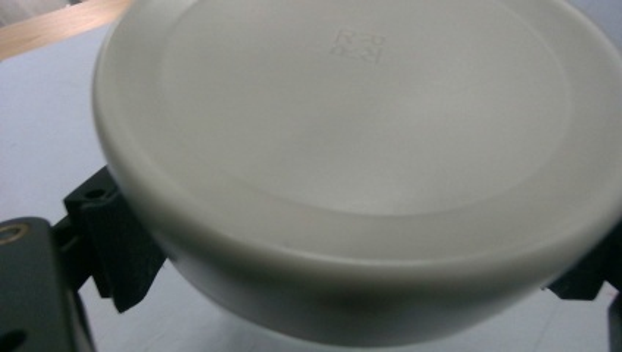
So how far away from us is point column 85, row 31 in this picture? (in cm)
27.8
I need the depth offset of point column 65, row 81 relative to point column 165, row 285, please. (in cm)
8.2
Between point column 84, row 197 and point column 219, row 321, which is further from where the shot was taken?
point column 219, row 321
From the camera, how far is point column 47, row 273? (in cm)
6.1
